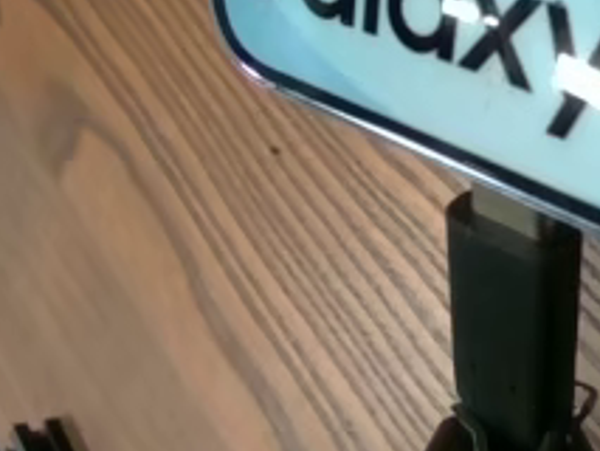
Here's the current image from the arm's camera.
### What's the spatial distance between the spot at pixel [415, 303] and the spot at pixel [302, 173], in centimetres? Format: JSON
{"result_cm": 6.6}

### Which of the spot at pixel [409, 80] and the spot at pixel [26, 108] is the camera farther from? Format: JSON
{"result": "spot at pixel [26, 108]"}

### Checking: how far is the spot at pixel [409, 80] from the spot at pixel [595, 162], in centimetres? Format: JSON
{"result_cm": 1.8}

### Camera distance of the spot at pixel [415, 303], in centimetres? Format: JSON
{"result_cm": 26.8}

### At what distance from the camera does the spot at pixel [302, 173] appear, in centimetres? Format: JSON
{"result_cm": 31.1}

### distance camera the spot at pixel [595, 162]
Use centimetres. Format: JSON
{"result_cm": 6.2}

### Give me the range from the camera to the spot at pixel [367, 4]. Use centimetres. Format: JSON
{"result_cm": 7.4}

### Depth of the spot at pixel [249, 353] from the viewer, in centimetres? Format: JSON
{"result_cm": 33.5}

